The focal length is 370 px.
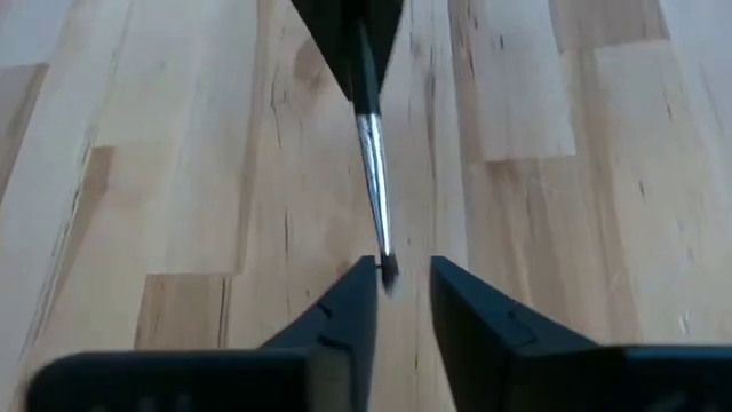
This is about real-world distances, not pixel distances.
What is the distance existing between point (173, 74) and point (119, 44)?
1.82 inches

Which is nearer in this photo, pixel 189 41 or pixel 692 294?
pixel 692 294

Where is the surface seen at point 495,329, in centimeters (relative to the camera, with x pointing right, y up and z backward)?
(2.2, -2.1, -6.5)

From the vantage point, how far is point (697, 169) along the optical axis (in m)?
0.132

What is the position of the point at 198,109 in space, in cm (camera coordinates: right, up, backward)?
(-8.5, 4.7, -17.9)

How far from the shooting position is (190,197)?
6.42 inches

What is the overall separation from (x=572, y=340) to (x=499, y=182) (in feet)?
0.291

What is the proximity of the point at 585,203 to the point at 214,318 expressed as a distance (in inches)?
5.75

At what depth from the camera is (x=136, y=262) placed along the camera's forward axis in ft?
0.514

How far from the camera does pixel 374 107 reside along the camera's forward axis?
108 millimetres

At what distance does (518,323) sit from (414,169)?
3.58 inches

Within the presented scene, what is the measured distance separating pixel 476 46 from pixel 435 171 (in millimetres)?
63

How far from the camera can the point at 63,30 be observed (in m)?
0.214

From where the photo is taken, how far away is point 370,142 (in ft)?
0.355

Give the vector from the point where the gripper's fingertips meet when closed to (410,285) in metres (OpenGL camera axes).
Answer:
(0.003, -0.010, -0.026)

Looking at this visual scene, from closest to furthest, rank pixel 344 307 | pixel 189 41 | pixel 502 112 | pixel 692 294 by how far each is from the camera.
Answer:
pixel 344 307
pixel 692 294
pixel 502 112
pixel 189 41

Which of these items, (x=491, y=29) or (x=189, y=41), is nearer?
(x=491, y=29)

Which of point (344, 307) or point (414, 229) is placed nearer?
point (344, 307)

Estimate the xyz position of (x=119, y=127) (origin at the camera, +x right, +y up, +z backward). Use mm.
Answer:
(-126, 39, -183)

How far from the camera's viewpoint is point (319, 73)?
6.84 inches

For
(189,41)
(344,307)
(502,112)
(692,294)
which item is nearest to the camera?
(344,307)

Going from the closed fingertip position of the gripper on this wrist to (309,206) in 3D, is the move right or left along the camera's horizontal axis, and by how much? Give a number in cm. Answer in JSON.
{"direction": "left", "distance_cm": 3.7}

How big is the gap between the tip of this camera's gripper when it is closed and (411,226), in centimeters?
3.6

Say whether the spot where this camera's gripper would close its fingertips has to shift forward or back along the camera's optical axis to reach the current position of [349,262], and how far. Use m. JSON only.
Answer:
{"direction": "forward", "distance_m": 0.033}

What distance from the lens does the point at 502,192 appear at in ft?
0.463

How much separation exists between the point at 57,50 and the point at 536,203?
0.266 metres

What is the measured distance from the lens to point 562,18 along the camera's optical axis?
0.162 meters
